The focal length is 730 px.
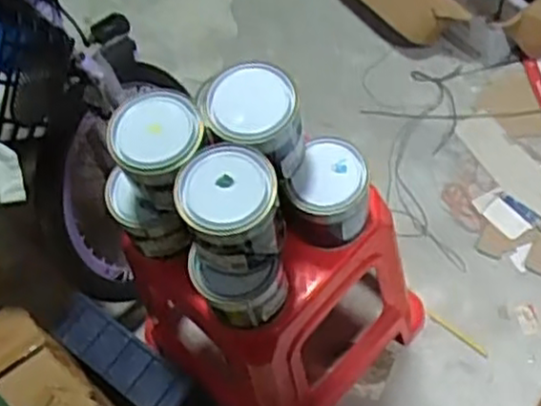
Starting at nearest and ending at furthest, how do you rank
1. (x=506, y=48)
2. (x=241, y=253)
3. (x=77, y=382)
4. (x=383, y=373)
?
(x=241, y=253)
(x=77, y=382)
(x=383, y=373)
(x=506, y=48)

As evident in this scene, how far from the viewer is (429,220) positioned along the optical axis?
140.9 cm

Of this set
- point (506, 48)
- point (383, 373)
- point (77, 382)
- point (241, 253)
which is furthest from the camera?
point (506, 48)

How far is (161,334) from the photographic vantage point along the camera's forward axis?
1168mm

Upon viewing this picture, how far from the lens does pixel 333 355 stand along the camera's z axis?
1.38m

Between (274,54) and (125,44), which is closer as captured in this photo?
(125,44)

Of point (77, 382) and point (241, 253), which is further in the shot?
point (77, 382)

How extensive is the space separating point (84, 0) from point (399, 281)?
892 millimetres

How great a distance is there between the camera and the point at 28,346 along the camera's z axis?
43.81 inches

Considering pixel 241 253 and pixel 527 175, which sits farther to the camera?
pixel 527 175

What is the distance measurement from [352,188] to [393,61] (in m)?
0.74

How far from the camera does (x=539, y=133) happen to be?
4.732 ft

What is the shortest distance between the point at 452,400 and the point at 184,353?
0.50 metres

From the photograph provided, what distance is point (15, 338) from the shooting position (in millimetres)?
1117

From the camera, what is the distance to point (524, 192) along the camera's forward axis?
1.41m

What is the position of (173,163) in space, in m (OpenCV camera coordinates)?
(-0.101, -0.041, 0.763)

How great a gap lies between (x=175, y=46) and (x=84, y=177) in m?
0.45

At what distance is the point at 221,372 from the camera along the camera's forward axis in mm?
1170

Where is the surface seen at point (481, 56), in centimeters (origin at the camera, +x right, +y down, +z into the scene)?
(43.0, -29.8, 148.1)

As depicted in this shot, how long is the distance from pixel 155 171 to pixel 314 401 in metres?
0.62

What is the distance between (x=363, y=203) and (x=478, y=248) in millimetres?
601

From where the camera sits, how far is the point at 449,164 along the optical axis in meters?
1.45

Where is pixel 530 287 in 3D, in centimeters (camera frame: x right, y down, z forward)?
(49.0, 15.9, 136.1)
